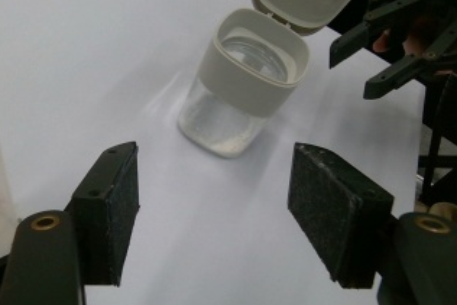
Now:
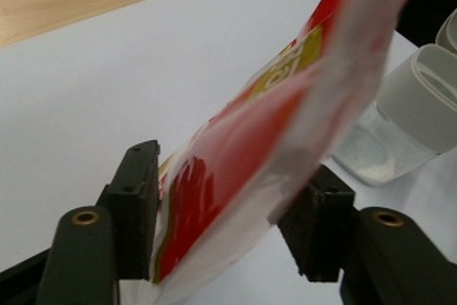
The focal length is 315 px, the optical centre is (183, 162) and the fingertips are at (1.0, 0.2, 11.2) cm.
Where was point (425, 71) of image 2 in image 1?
[247, 35]
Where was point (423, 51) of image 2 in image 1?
[229, 18]
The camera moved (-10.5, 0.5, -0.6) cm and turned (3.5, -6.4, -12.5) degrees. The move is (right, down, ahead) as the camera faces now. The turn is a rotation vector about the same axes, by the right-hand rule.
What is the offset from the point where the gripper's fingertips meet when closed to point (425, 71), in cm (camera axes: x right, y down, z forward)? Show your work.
Same point in image 1: (247, 35)
Lens distortion: small
Corrected for the turn = (247, 35) rotated by (-3.5, 6.4, 12.5) degrees = (307, 74)
Disparity in x = 307 - 425 = -118 px
Pixels from centre = 307 - 183 = 124 px
Depth = (focal length * move right - pixels from centre * move ahead) / disparity = (315 * (-10.5) - 124 * (-0.6)) / (-118) = (-3307.5 - (-74.4)) / (-118) = -3233.1 / (-118) = 27.4 cm
Right of the camera ≈ 21.3 cm
Down from the camera ≈ -8.0 cm
Offset = (right, down, depth) - fingertips = (21.3, -8.0, 27.4) - (1.0, 0.2, 11.2) = (20.3, -8.2, 16.2) cm
Between the fingers? no
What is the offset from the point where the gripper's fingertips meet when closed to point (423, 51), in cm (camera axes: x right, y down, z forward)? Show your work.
Same point in image 1: (229, 18)
Lens distortion: small
Corrected for the turn = (229, 18) rotated by (-3.5, 6.4, 12.5) degrees = (292, 54)
Disparity in x = 292 - 423 = -131 px
Pixels from centre = 292 - 183 = 109 px
Depth = (focal length * move right - pixels from centre * move ahead) / disparity = (315 * (-10.5) - 109 * (-0.6)) / (-131) = (-3307.5 - (-65.4)) / (-131) = -3242.1 / (-131) = 24.7 cm
Right of the camera ≈ 19.0 cm
Down from the camera ≈ -8.8 cm
Offset = (right, down, depth) - fingertips = (19.0, -8.8, 24.7) - (1.0, 0.2, 11.2) = (18.0, -9.0, 13.5) cm
Between the fingers? no
